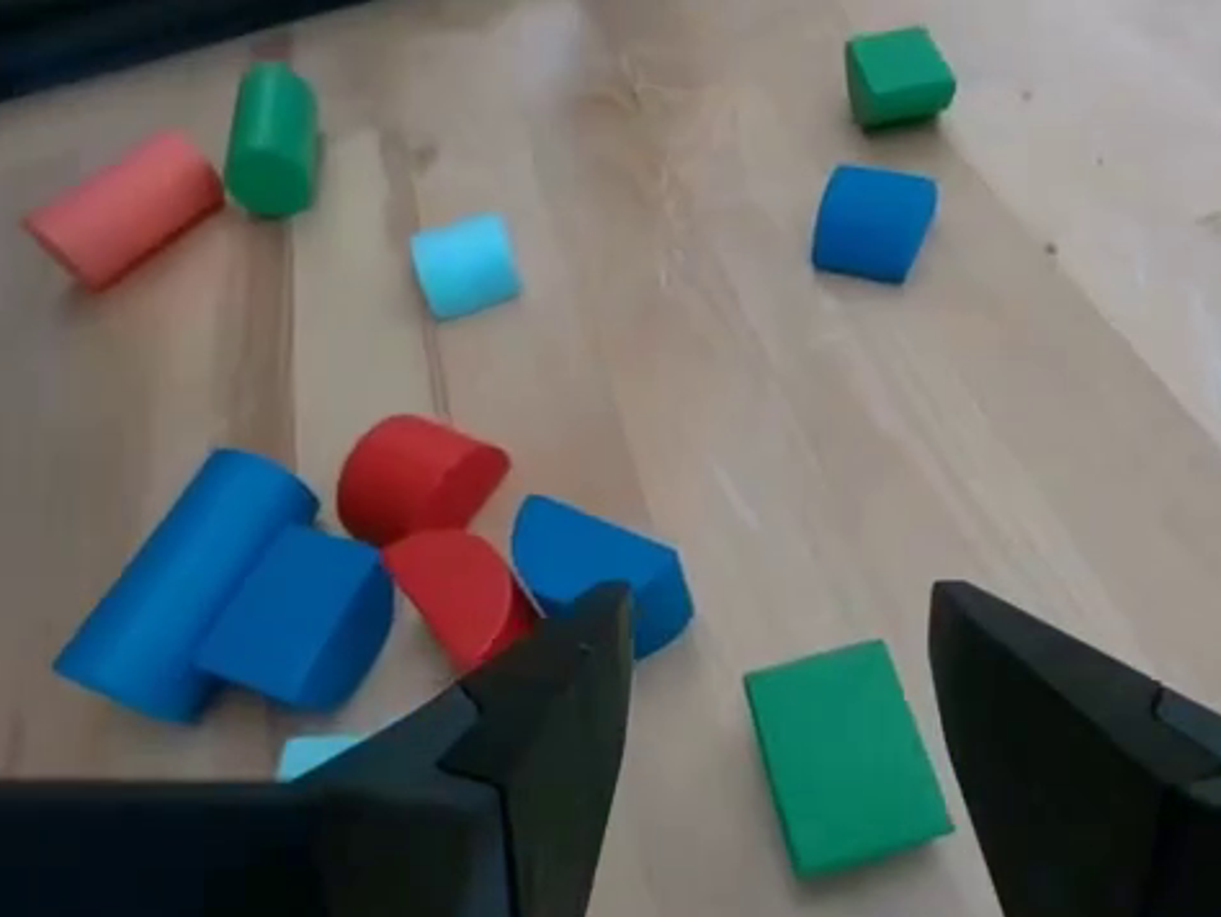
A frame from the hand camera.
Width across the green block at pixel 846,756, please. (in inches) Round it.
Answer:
around 1 in
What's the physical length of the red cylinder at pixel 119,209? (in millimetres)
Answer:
around 62 mm
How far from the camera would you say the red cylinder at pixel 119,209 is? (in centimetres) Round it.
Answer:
around 30 cm
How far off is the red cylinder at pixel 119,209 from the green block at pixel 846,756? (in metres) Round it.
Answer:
around 0.31 m
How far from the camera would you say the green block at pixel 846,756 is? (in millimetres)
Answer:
around 155 mm
